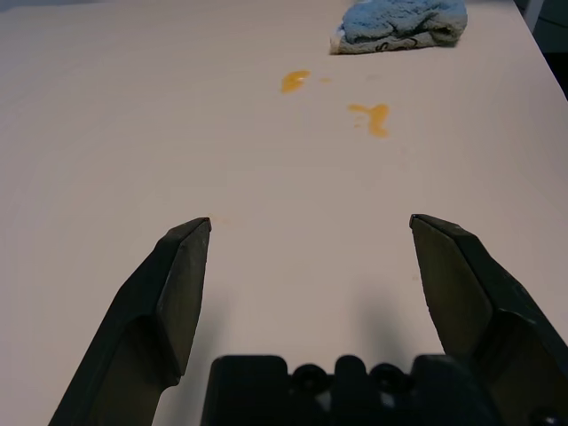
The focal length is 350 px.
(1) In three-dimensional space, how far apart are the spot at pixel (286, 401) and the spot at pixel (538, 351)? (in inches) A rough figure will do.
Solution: ~2 inches
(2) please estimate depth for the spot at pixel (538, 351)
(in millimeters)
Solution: ~71 millimeters
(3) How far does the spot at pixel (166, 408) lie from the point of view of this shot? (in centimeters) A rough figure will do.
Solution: ~14 centimeters
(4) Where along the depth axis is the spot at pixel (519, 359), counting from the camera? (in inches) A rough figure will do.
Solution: ~3 inches
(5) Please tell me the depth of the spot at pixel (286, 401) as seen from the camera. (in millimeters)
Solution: ~58 millimeters
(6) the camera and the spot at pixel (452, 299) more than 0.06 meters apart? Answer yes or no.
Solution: Yes
